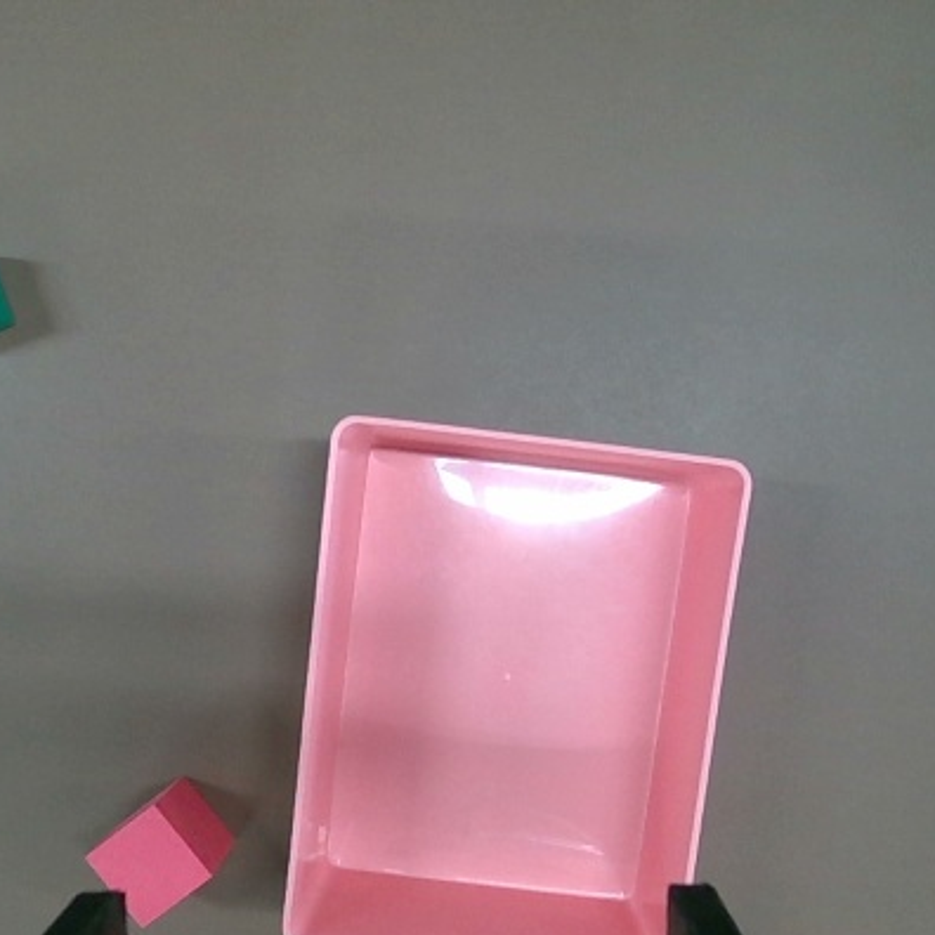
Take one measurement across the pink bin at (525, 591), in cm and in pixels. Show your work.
Actual size ≈ 24.2 cm
Opposite edges: (308, 681), (711, 729)
Size in the image = sqrt((711 - 308)^2 + (729 - 681)^2) = 406 px
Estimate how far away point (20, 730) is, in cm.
64.3
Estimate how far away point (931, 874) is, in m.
0.636
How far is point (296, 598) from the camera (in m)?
0.629
